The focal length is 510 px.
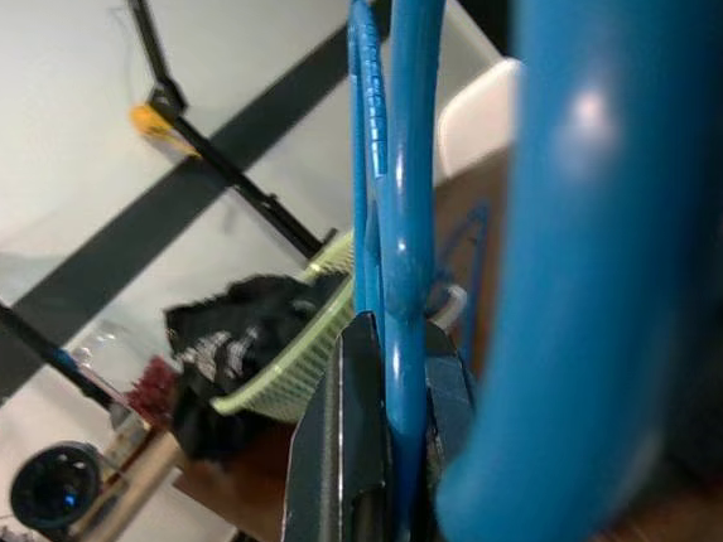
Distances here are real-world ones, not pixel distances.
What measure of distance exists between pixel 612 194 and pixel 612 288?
1.3 centimetres

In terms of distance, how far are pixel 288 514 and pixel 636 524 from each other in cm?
22.1

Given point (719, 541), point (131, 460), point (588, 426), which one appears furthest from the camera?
point (131, 460)

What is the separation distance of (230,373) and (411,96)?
0.464m

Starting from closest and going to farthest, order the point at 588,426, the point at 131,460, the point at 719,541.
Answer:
1. the point at 588,426
2. the point at 719,541
3. the point at 131,460

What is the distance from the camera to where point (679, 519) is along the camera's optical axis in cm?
21.7

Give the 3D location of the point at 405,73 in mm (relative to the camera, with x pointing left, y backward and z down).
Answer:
(-6, -67, -26)

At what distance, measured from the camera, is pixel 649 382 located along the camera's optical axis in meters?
0.049

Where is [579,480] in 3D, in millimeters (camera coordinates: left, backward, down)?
(-20, -49, 20)

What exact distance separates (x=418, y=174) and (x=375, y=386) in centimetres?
3.2

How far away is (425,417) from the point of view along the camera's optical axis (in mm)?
71

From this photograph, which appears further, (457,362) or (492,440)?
(457,362)

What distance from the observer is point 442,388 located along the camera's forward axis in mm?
75

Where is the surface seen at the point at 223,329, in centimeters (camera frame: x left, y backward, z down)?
(14.5, -53.9, 6.2)

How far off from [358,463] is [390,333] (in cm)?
1.8

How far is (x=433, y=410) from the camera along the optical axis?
72mm

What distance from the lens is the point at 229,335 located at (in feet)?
1.714

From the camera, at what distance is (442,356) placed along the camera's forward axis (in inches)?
3.26

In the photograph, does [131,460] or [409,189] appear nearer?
[409,189]

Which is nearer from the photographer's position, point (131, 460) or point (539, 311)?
point (539, 311)

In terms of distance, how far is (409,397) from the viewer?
71mm

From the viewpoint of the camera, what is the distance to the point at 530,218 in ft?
0.175
